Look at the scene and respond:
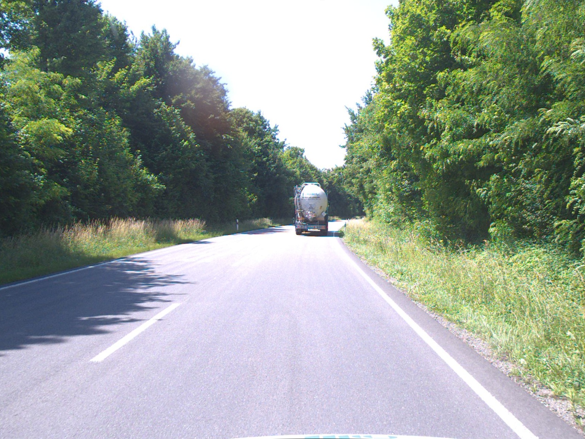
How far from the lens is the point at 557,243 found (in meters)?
13.3

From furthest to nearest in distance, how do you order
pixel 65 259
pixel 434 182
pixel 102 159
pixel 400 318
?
pixel 102 159
pixel 434 182
pixel 65 259
pixel 400 318

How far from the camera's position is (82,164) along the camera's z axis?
28277 millimetres

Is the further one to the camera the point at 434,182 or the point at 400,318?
the point at 434,182

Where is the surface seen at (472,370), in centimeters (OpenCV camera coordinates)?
(181, 145, 588)

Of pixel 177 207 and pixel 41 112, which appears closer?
pixel 41 112

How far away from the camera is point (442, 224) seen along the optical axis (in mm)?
24655

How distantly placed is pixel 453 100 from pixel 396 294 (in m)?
8.31

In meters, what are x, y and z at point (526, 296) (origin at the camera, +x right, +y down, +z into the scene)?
(3.74, 1.17, 9.27)

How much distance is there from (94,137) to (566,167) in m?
28.4

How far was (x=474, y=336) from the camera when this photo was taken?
26.1ft

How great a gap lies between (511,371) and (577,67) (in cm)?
654

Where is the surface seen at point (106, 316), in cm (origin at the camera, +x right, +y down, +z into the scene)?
(-281, 139, 909)

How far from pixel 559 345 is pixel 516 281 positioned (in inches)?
183

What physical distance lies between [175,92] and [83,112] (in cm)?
1509

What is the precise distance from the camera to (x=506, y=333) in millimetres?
7702

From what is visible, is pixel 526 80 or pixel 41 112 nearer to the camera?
pixel 526 80

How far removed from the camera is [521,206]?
15781 mm

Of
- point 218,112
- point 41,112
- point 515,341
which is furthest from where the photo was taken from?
point 218,112

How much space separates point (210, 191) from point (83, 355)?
43952 millimetres

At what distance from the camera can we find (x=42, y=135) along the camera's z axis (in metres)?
25.5

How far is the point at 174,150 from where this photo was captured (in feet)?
144

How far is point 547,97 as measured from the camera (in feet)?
47.5
